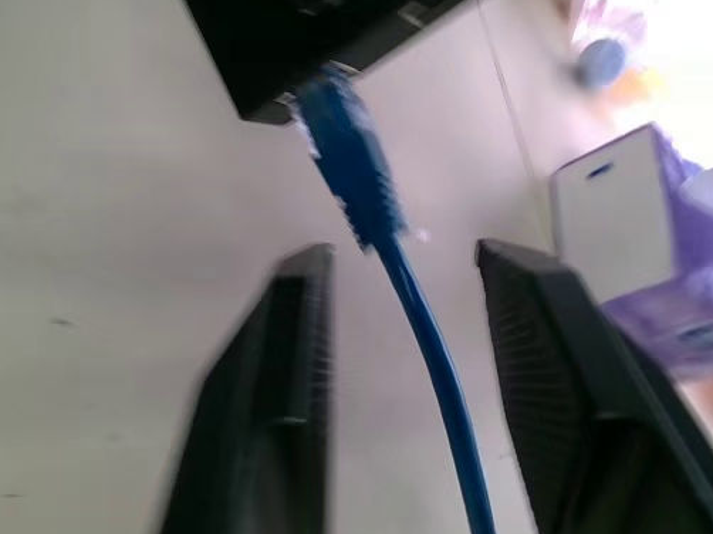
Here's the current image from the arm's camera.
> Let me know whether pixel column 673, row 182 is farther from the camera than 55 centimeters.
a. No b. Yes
a
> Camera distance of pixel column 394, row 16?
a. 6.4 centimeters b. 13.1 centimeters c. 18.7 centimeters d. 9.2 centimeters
d
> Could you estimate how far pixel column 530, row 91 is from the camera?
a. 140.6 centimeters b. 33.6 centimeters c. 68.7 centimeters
b
